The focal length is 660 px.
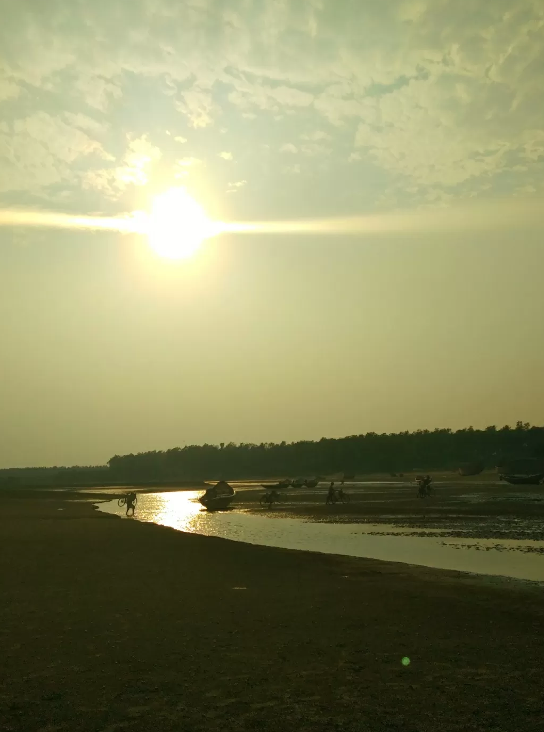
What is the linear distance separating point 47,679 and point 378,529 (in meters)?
28.9

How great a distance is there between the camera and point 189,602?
52.1ft

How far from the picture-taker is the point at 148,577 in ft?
65.0

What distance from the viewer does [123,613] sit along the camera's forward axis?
14.4 meters

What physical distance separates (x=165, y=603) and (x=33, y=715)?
749 centimetres

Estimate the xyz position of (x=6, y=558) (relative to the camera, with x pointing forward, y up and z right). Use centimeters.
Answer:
(2402, -704, -968)

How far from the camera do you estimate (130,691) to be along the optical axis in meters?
9.26

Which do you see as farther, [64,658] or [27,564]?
[27,564]

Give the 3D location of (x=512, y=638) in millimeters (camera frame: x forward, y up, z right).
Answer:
(12120, -5025, 4422)

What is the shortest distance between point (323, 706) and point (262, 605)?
7.07 meters

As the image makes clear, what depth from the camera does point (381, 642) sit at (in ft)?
39.1

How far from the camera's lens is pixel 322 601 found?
626 inches

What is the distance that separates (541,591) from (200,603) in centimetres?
862

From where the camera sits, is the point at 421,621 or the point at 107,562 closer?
the point at 421,621

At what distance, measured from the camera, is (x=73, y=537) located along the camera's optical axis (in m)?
32.3

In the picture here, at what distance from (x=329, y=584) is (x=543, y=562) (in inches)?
334

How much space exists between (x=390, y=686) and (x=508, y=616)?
18.7 ft

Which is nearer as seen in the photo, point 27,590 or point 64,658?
point 64,658

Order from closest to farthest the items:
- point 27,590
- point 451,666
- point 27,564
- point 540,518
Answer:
point 451,666 < point 27,590 < point 27,564 < point 540,518

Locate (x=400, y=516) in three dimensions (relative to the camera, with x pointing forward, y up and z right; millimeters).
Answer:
(44256, -10158, 8634)

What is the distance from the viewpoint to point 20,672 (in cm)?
1013

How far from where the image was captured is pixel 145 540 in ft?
102

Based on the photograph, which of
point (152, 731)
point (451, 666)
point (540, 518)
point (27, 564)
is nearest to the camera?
point (152, 731)
